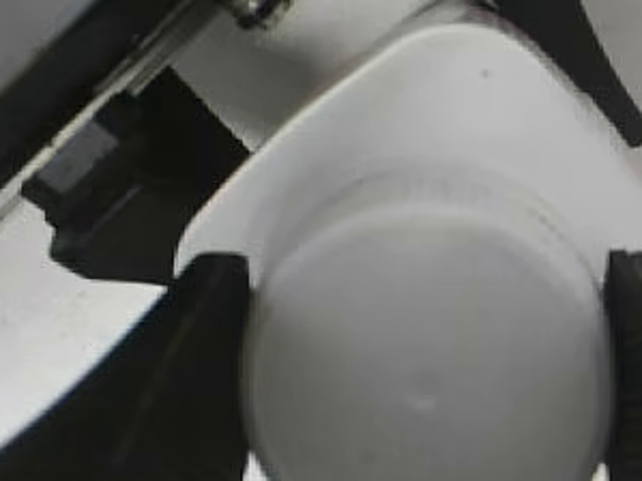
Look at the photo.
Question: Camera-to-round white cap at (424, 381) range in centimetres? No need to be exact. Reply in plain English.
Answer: I'd estimate 10 centimeters.

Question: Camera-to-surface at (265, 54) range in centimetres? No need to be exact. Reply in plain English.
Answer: I'd estimate 22 centimeters.

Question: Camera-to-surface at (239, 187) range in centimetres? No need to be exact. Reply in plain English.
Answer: I'd estimate 13 centimeters.

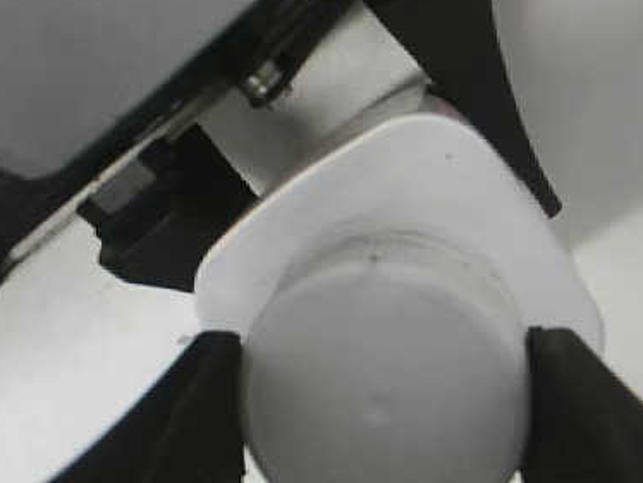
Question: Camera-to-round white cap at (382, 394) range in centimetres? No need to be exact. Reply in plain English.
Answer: I'd estimate 11 centimeters.

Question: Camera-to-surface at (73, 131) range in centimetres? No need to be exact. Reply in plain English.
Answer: I'd estimate 9 centimeters.

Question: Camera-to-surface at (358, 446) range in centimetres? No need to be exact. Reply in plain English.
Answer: I'd estimate 11 centimeters.

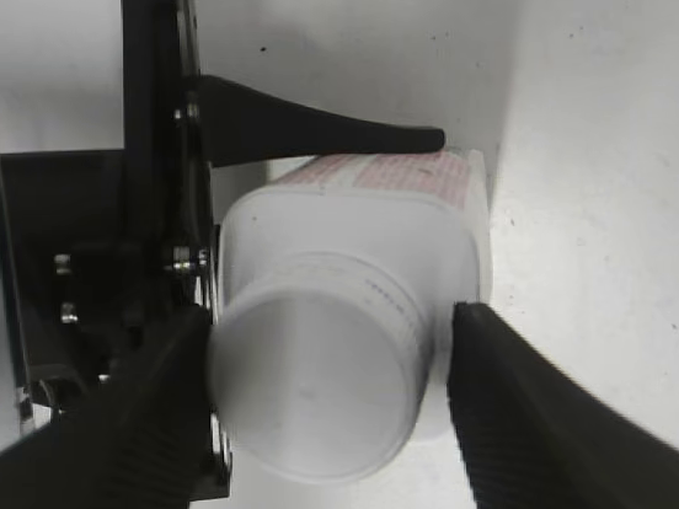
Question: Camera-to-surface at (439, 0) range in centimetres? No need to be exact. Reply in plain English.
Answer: I'd estimate 19 centimeters.

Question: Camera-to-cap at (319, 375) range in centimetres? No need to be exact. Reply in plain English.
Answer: I'd estimate 9 centimeters.

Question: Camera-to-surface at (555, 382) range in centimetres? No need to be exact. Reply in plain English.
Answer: I'd estimate 9 centimeters.

